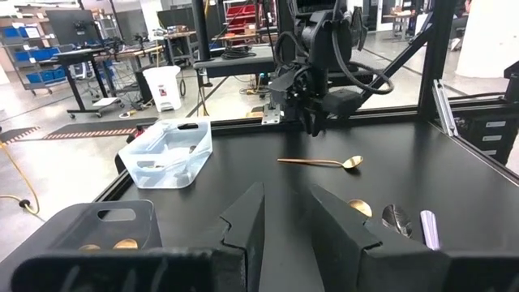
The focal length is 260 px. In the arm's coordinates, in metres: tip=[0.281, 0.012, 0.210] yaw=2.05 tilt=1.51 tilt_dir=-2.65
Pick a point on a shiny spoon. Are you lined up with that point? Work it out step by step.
Shiny spoon: pixel (353, 161)
Spot straight below the gripper: below the picture
Error right in the picture ≈ 0.151 m
Error up in the picture ≈ 0.376 m
Picture right, in the arm's axes = (cos(yaw), sin(yaw)) = (cos(2.05), sin(2.05)) = (-0.461, 0.887)
Picture up, in the arm's axes = (-sin(yaw), cos(yaw)) = (-0.887, -0.461)
Move = error right * picture right + error up * picture up = 0.151 * (-0.461, 0.887) + 0.376 * (-0.887, -0.461) = (-0.403, -0.039) m
Target = tip + move = (0.281, 0.012) + (-0.403, -0.039) = (-0.122, -0.027) m
Distance to move = sqrt((-0.403)^2 + (-0.039)^2) = 0.405 m
Lined up (within 0.02 m)? 0.405 >= 0.02, so no
